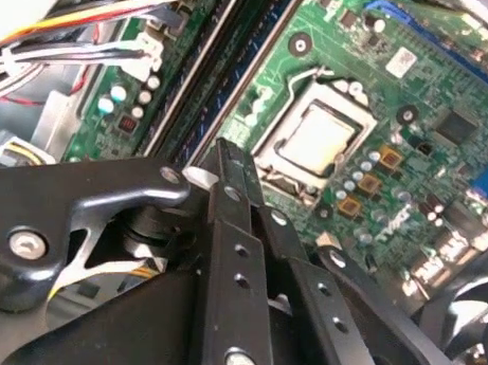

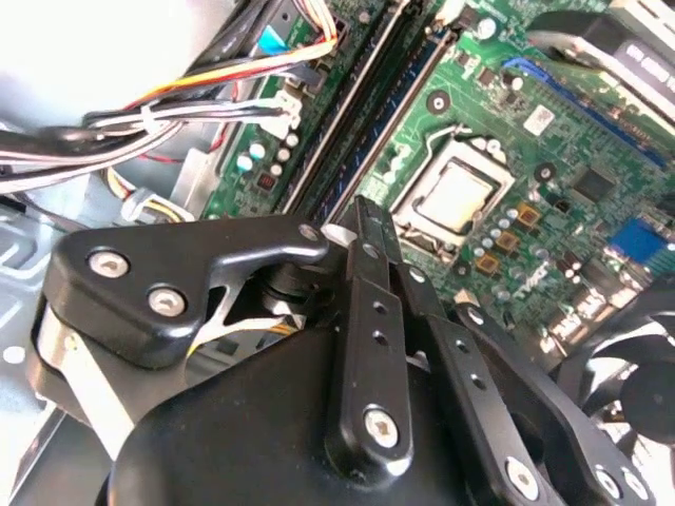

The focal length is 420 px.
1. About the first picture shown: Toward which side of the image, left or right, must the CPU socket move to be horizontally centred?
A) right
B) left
B
